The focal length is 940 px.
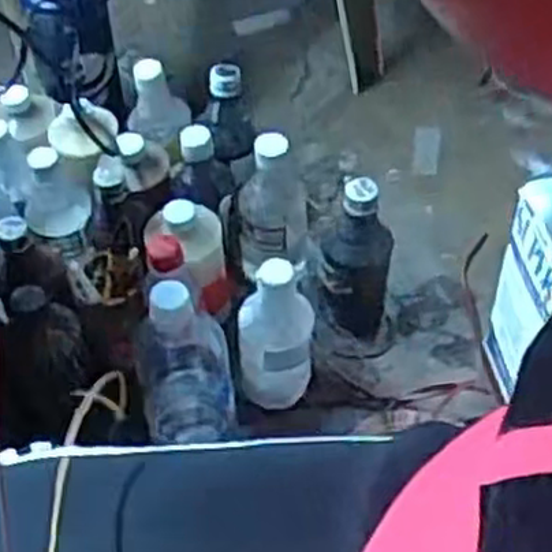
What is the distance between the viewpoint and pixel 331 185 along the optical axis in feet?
3.619

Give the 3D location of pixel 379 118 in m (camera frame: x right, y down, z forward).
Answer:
(0.127, -0.196, 1.178)

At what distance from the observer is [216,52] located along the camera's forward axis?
128.2cm

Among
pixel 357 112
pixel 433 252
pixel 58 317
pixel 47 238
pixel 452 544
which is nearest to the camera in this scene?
pixel 452 544

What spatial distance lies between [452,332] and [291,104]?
38.8 centimetres

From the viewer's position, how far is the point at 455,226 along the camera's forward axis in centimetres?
105.5

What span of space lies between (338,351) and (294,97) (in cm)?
39.5

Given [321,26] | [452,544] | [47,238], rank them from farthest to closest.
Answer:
[321,26], [47,238], [452,544]

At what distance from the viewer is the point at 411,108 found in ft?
3.870

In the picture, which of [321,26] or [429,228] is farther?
[321,26]

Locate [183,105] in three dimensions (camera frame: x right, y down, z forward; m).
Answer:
(-0.098, -0.180, 0.994)

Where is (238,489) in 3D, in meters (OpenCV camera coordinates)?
(-0.018, 0.099, 0.437)

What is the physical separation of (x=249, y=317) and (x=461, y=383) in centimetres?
23.0

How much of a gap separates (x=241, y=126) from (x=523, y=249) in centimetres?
35.4

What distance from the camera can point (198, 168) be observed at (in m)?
0.909

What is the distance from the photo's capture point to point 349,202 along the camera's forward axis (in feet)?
2.763

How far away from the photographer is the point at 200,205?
35.24 inches

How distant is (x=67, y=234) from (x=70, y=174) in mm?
64

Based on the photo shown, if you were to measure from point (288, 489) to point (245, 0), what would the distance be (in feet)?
3.208

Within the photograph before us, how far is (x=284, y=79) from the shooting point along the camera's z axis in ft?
4.014

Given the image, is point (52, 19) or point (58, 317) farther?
point (52, 19)

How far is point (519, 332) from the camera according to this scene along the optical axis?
0.861m

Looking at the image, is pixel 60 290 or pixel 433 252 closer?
pixel 60 290
